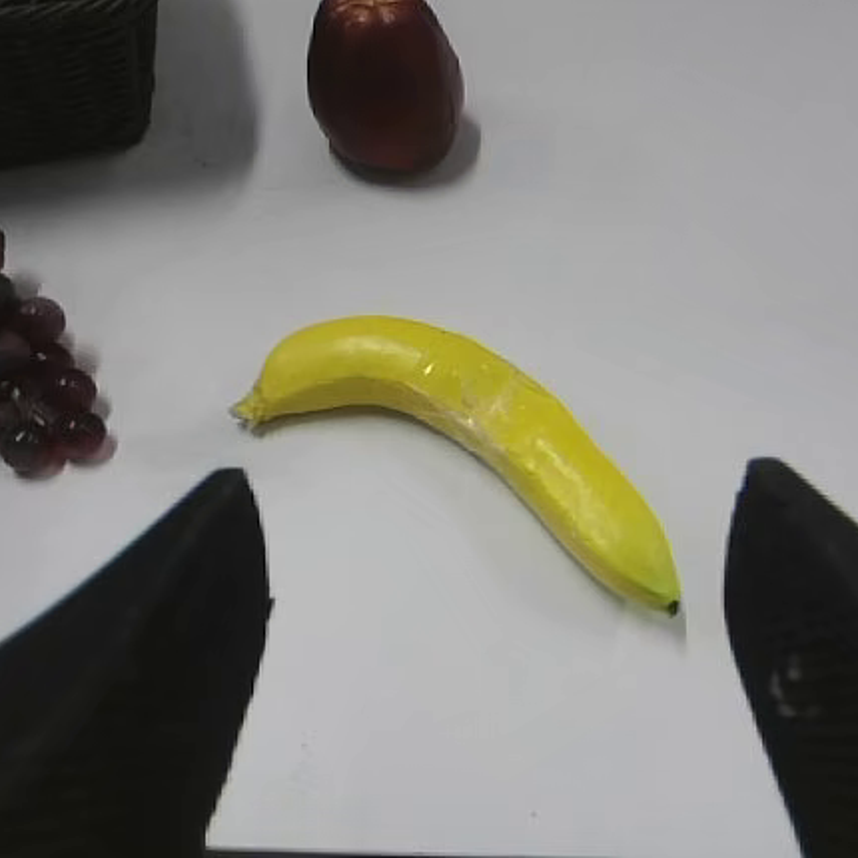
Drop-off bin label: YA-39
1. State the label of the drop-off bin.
The drop-off bin is labelled YA-39.
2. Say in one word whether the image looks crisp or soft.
Soft
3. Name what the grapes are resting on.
A white surface
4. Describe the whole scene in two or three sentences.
A yellow banana lies on a white surface between two dark gripper fingers. Behind it is a dark red, apple-like fruit, and a bunch of dark purple grapes sits at the left edge. Part of a dark woven basket shows in the top left corner.
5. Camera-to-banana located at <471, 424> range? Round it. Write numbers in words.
thirty-six centimetres
